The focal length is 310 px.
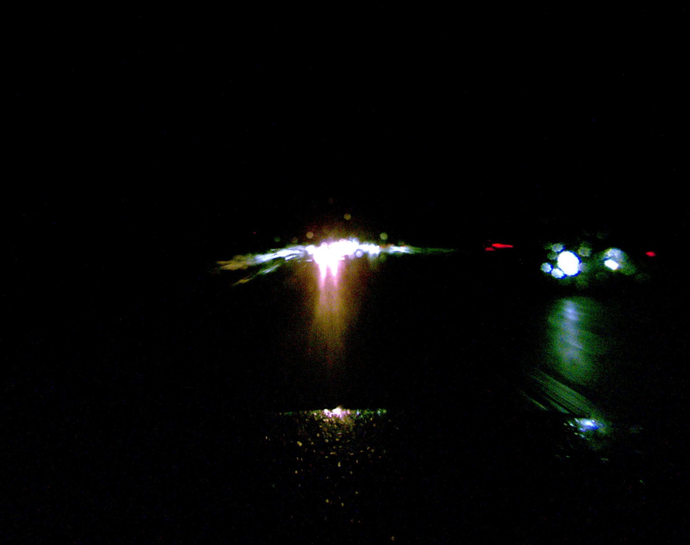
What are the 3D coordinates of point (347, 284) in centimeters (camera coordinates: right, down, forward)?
(10, 51, 1316)

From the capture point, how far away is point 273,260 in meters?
32.3

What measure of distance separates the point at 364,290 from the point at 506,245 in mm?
6609

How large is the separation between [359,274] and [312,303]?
341 inches

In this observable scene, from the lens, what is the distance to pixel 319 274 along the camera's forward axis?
18.1 metres

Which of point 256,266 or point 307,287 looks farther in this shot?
point 256,266

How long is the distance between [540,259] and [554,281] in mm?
923

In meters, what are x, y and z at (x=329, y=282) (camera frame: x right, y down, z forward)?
(-0.73, 0.46, 14.16)

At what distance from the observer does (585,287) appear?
11.1 metres

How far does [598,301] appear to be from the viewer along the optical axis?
8528 millimetres

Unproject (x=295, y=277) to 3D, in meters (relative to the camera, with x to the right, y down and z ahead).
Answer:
(-2.61, 0.26, 16.56)

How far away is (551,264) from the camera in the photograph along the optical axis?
37.6ft

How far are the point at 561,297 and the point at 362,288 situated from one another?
19.8 ft

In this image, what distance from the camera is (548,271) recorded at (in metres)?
11.5

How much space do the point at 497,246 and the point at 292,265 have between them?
16.6 metres

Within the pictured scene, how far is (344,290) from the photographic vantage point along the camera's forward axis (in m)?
11.4

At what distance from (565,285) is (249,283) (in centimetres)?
1245

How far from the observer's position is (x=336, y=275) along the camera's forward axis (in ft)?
56.4

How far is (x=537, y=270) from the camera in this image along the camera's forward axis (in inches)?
452
